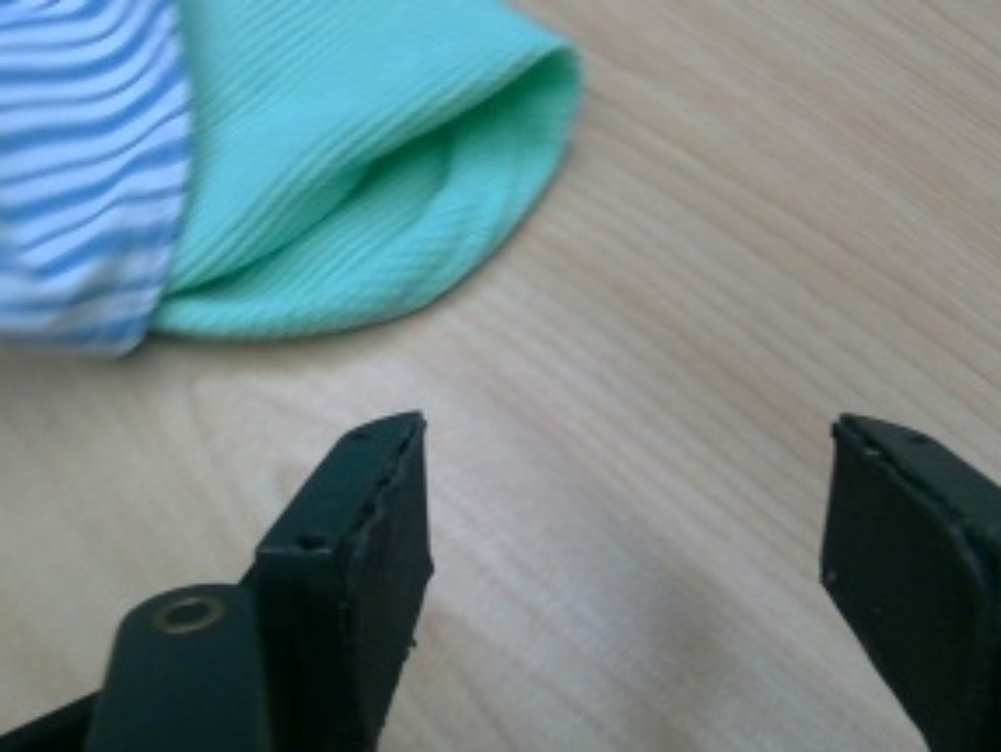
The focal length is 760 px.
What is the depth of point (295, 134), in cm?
16.0
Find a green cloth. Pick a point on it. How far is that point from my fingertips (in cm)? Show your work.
Where the fingertips would meet: pixel (622, 463), depth ≈ 11.2 cm
Green cloth: pixel (386, 110), depth ≈ 15.9 cm
Forward = object depth − fingertip depth = 15.9 − 11.2 = 4.7 cm
Right of the fingertips ≈ -4.6 cm
Down from the fingertips ≈ -7.1 cm
Straight-line distance = √(forward² + right² + down²) = √(4.7² + (-4.6)² + (-7.1)²) = 9.7 cm
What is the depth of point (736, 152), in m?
0.188
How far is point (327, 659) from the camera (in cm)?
7.0
